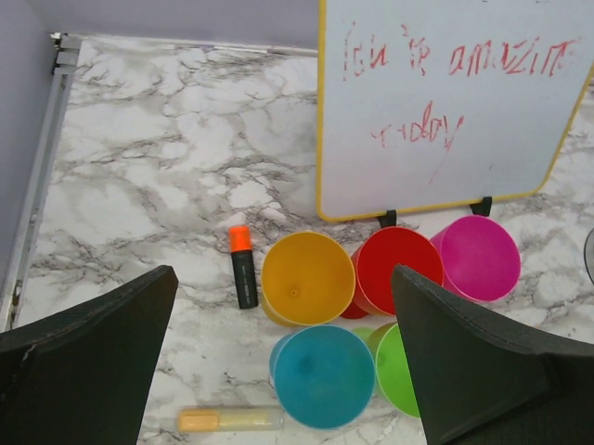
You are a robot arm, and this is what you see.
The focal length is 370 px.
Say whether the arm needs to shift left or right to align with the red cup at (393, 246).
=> right
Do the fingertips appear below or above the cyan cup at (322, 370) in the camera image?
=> above
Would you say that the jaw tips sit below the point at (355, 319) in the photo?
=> no
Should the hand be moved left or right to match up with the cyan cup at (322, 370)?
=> right
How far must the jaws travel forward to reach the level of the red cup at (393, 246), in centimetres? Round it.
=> 14
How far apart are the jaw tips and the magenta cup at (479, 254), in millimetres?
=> 315
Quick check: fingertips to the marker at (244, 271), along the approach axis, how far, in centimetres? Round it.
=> 17
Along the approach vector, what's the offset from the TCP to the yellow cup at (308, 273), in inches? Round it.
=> 5
